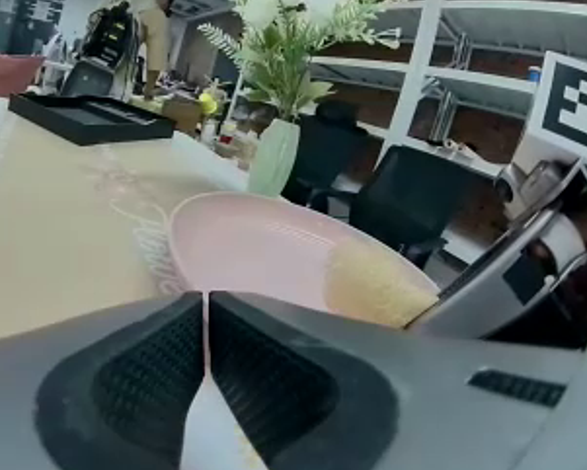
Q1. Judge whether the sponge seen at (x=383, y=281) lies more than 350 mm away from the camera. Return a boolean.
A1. false

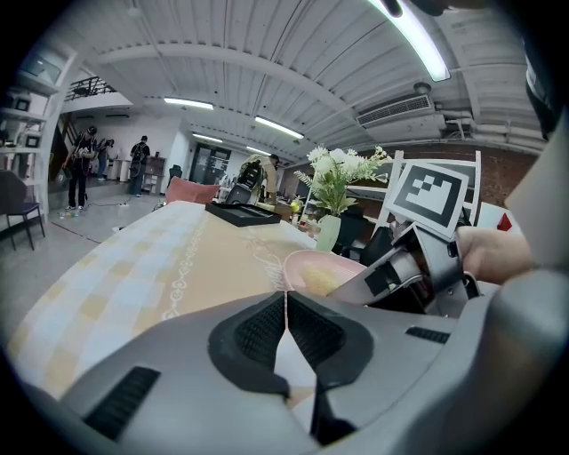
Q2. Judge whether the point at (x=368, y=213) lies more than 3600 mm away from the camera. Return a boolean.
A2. false

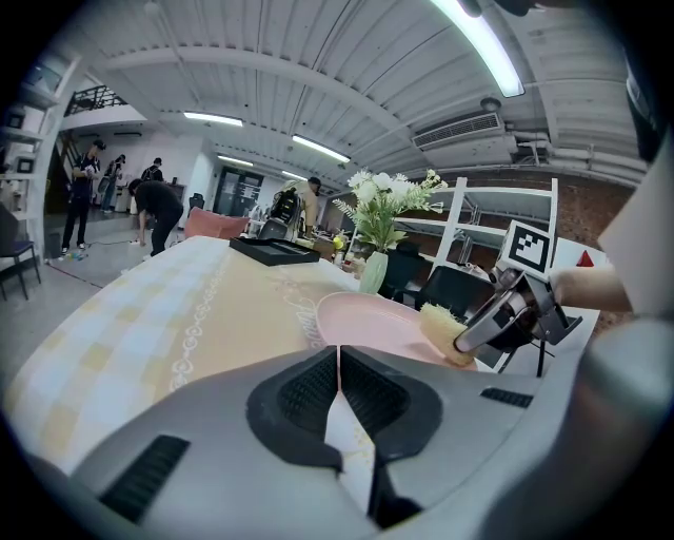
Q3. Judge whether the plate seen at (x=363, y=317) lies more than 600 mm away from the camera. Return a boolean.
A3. false

